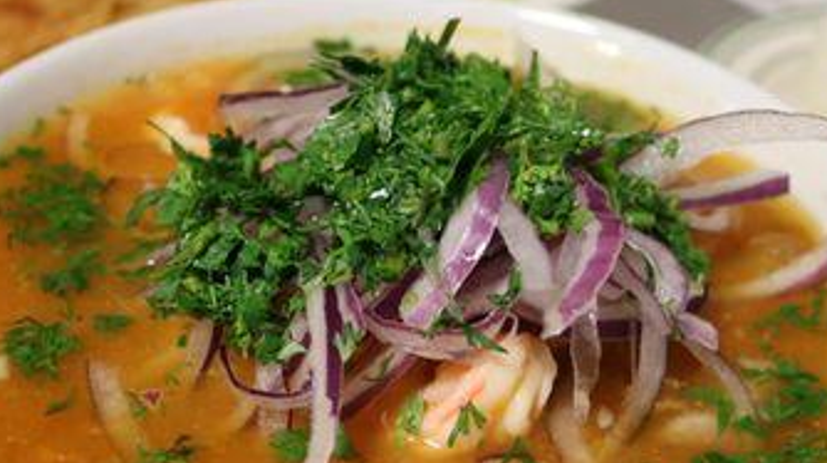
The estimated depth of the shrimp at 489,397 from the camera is 39 cm.
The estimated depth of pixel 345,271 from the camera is 39 cm.
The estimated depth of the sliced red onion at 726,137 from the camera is 42 cm.
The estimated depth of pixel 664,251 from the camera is 40 cm.
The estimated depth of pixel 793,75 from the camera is 58 cm.
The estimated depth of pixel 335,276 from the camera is 39 cm.
